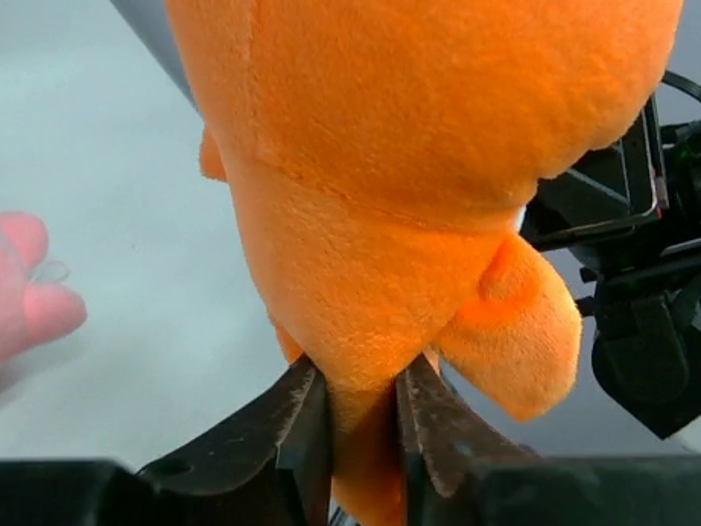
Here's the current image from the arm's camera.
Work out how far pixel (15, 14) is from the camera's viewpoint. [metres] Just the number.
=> 0.535
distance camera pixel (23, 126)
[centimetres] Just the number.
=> 47.4
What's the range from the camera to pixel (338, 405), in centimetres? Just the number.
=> 11.7
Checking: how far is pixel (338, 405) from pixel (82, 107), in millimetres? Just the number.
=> 502
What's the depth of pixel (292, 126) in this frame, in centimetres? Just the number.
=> 9.8
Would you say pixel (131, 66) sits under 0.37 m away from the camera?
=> no
